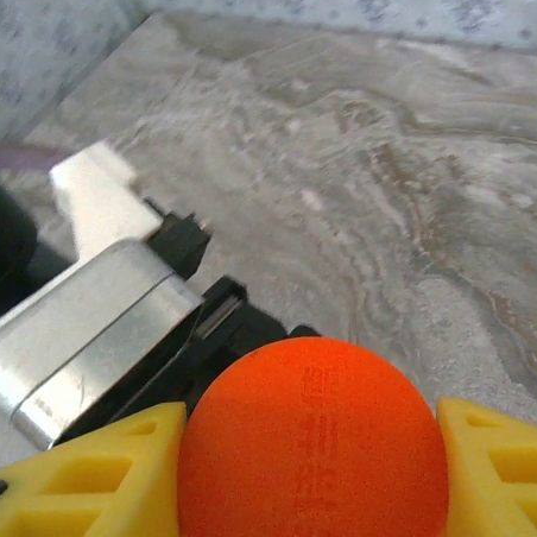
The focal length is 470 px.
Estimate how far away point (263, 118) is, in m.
0.534
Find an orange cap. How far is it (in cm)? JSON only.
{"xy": [313, 441], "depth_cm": 7.6}
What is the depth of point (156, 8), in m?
0.753
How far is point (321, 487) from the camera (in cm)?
7.3
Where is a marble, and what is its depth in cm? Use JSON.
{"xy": [462, 210], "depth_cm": 40.5}
